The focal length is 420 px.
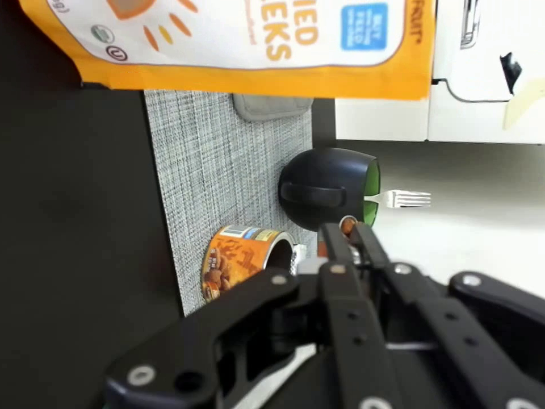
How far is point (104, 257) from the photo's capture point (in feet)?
0.888

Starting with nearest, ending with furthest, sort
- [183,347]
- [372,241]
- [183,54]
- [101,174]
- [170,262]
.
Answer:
[183,347], [372,241], [183,54], [101,174], [170,262]

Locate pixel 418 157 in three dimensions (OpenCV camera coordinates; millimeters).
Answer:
(371, -119, 1060)

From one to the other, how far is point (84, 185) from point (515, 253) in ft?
2.123

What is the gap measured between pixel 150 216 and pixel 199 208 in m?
0.061

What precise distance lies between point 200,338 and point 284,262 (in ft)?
1.043

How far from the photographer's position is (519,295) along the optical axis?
115mm

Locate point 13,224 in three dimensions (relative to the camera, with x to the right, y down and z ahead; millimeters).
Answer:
(-133, 10, 213)

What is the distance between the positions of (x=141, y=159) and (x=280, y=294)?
8.31 inches

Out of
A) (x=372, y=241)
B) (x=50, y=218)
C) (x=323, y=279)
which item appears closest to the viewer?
(x=323, y=279)

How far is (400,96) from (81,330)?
230 mm

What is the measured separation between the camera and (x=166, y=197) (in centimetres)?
32.1

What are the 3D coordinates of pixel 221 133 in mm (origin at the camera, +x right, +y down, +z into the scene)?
(-47, -66, 382)

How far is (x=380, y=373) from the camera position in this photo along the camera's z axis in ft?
0.251

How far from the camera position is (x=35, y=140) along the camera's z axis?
0.219 metres

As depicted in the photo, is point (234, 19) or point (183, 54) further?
point (183, 54)

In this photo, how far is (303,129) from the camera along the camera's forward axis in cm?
56.3

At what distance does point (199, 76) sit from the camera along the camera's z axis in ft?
0.708

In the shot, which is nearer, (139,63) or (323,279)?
(323,279)

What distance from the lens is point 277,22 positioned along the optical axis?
18.4 cm

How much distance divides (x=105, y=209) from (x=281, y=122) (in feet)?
0.906

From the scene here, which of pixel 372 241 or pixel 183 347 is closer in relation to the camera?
pixel 183 347

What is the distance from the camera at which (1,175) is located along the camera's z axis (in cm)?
20.6
